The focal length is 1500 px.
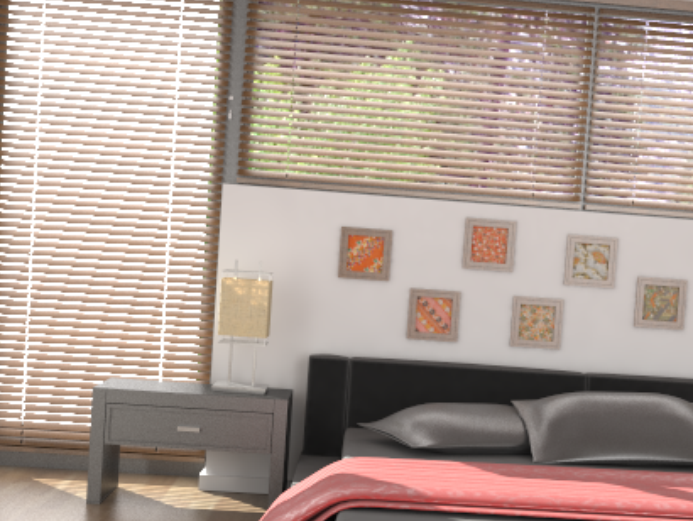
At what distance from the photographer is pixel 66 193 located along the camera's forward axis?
6.20 metres

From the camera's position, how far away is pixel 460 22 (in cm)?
619

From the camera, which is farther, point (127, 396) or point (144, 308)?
point (144, 308)

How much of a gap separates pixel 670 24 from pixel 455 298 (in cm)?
147

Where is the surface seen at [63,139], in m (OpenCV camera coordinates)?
(-1.13, -0.48, 6.20)

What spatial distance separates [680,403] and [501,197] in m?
1.34

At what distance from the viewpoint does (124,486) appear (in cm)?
590

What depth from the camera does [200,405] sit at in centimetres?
548

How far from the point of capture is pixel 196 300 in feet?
20.3

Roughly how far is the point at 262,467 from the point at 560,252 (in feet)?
4.76

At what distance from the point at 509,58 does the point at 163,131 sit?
4.74 feet

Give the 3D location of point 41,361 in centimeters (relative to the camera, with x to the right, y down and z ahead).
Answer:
(-124, 42, 627)

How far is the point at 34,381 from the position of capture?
20.4 ft

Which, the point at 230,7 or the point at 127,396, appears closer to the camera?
the point at 127,396

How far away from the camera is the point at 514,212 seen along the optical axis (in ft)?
19.4

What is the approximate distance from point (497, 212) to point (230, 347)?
117 cm

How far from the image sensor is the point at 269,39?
6245 millimetres

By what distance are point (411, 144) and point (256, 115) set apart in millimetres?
648

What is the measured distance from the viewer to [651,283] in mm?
5892

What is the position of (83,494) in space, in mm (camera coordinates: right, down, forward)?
(-977, 877, 5670)
